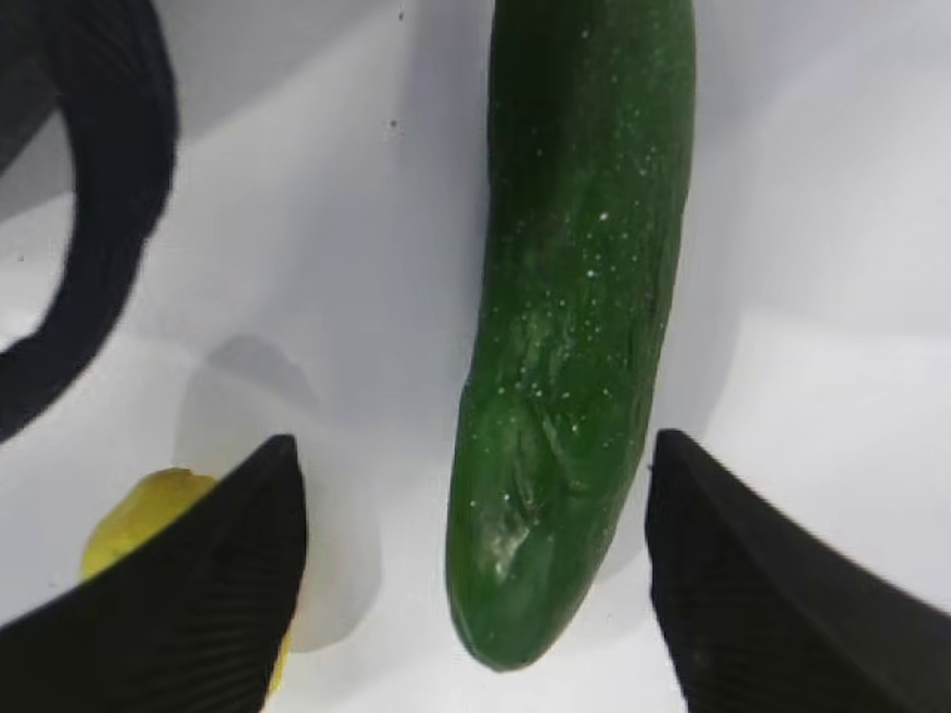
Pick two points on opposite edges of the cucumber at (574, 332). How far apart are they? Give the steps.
Real span ≈ 3.8 cm
Edges: (479, 324), (661, 341)
Span in the image = √((661 − 479)² + (341 − 324)²) = 183 px
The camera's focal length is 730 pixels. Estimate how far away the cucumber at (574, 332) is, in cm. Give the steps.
Depth = focal length × real span ÷ span in the image = 730 × 3.8 ÷ 183 = 15.2 cm
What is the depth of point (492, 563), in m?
0.147
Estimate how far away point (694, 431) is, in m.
0.179
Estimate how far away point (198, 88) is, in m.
0.204
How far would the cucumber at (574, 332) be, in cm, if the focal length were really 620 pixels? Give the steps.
Depth = focal length × real span ÷ span in the image = 620 × 3.8 ÷ 183 = 12.9 cm
